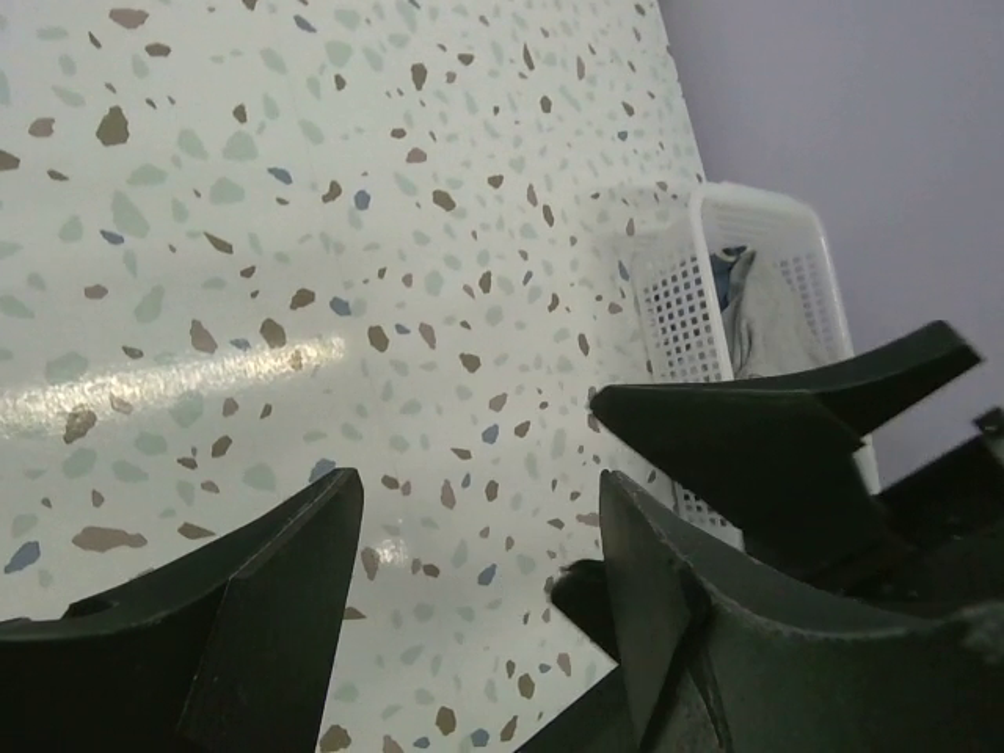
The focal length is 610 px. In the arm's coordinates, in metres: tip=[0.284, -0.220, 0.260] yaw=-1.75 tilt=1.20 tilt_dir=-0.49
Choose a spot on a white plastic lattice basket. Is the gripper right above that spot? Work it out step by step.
White plastic lattice basket: at (667, 298)
Spot straight below the gripper: (217, 513)
Offset right in the image ~ 0.349 m
Offset up in the image ~ 0.198 m
Image right, in the arm's axes = (cos(yaw), sin(yaw)) = (cos(-1.75), sin(-1.75)) = (-0.178, -0.984)
Image up, in the arm's axes = (-sin(yaw), cos(yaw)) = (0.984, -0.178)
Move = offset right * image right + offset up * image up = 0.349 * (-0.178, -0.984) + 0.198 * (0.984, -0.178) = (0.133, -0.379) m
Goal = tip + move = (0.284, -0.220) + (0.133, -0.379) = (0.417, -0.599) m
Distance to move = sqrt(0.133**2 + (-0.379)**2) = 0.402 m
Lined up (within 0.02 m)? 0.402 >= 0.02, so no
